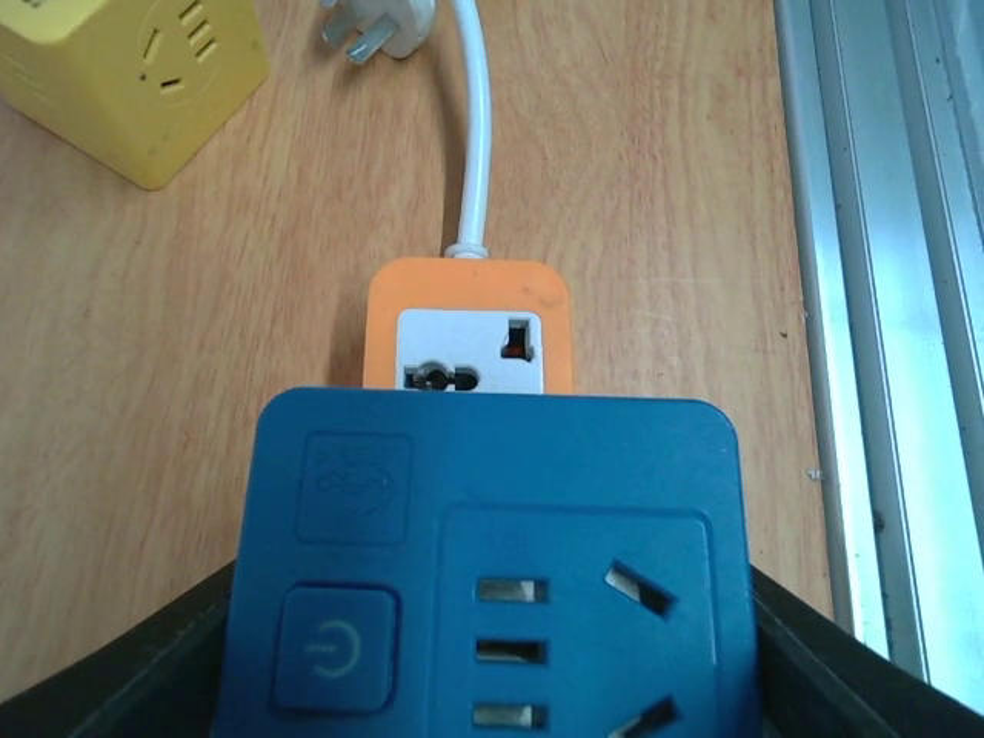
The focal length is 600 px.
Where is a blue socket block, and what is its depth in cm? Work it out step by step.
Position in the image: (466, 565)
Edge pixels: (239, 563), (747, 563)
Span in the image = 747 - 239 = 508 px
Actual span: about 6.0 cm
Depth = focal length * actual span / span in the image = 600 * 6.0 / 508 = 7.1 cm
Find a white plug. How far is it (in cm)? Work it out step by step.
Position in the image: (394, 26)
Edge pixels: (323, 32), (429, 32)
Span in the image = 429 - 323 = 106 px
Actual span: about 3.5 cm
Depth = focal length * actual span / span in the image = 600 * 3.5 / 106 = 19.8 cm
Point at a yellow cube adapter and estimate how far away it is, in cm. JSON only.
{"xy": [134, 80], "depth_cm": 14.9}
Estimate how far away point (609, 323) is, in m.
0.177
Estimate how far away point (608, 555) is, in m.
0.071
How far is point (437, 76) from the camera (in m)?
0.201
